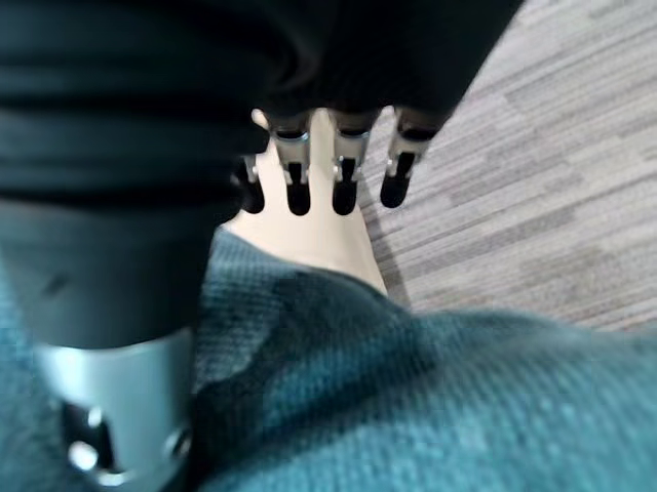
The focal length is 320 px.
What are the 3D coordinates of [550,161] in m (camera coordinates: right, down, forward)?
(0.417, -0.176, 0.568)

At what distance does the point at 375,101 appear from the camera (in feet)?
0.27

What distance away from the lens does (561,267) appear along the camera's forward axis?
48.3cm

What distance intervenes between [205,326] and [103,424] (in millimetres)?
31

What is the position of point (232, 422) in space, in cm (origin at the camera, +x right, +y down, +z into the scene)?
(-1.8, 3.5, 7.1)

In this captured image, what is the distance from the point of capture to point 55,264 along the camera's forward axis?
0.05 meters

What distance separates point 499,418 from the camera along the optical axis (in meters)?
0.06

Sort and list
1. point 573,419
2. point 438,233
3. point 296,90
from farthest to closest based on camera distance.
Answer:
1. point 438,233
2. point 296,90
3. point 573,419

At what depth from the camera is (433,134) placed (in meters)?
0.12

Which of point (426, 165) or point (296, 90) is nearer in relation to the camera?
point (296, 90)

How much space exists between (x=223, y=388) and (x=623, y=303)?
56.0cm

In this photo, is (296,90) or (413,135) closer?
(296,90)

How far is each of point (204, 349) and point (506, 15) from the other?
3.85 inches

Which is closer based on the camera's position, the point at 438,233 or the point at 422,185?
the point at 438,233

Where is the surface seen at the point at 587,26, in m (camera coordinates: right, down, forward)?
(0.585, -0.503, 0.675)

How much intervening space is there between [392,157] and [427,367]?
0.10 metres

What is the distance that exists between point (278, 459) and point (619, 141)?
28.96 inches

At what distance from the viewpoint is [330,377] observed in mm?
72

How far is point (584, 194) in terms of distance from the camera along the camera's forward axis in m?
0.52

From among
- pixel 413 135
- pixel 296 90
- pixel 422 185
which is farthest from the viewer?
pixel 422 185

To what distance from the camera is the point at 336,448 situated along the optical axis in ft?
0.20

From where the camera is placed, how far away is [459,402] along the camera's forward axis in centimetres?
6.0

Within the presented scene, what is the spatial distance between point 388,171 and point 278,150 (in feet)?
0.17
